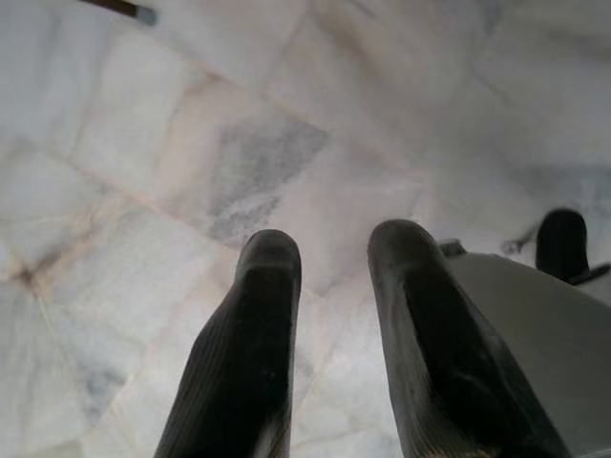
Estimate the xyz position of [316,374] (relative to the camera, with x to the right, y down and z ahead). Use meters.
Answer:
(0.013, 0.252, 0.663)

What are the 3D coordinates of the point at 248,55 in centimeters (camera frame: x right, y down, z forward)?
(-10.2, -29.3, 65.7)

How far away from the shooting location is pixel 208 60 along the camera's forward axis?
26.11 inches

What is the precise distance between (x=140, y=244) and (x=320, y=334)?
1.147 feet

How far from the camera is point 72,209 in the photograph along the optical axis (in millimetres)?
687

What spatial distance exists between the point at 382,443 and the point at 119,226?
0.594m

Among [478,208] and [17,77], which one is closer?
[478,208]

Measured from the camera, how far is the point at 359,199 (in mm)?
644

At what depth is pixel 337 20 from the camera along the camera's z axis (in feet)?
2.113

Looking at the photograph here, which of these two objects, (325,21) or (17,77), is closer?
(325,21)

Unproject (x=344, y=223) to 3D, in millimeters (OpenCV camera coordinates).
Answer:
(59, -7, 648)

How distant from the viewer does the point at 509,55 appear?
627mm

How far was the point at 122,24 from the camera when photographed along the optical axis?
0.680 meters

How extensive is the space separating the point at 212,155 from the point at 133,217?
0.587ft

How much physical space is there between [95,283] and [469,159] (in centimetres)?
67.7

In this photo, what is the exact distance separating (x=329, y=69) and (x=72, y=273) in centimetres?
57.7

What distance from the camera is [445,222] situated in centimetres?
63.5

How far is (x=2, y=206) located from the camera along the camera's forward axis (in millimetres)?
701

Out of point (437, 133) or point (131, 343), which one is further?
point (131, 343)

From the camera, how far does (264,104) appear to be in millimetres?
649

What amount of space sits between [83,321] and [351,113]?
1.965ft
